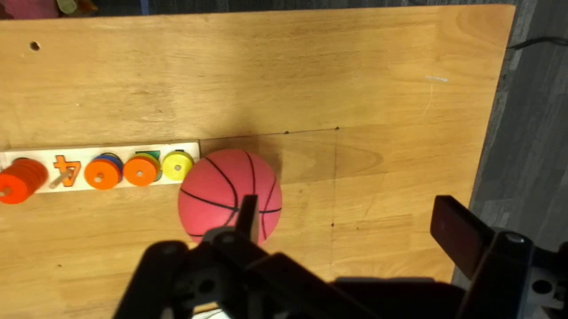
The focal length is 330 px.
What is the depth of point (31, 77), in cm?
34.6
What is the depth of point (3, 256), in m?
0.422
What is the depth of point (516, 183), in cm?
172.0
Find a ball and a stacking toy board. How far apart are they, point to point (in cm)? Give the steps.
Ball: pixel (231, 174), depth ≈ 33.4 cm
Stacking toy board: pixel (62, 160), depth ≈ 37.6 cm
Offset in the image plane ≈ 20.3 cm
Depth offset = 37.6 − 33.4 = 4.2 cm
Distance = √(offset in the image plane² + depth offset²) = √(20.3² + 4.2²) = 20.7 cm
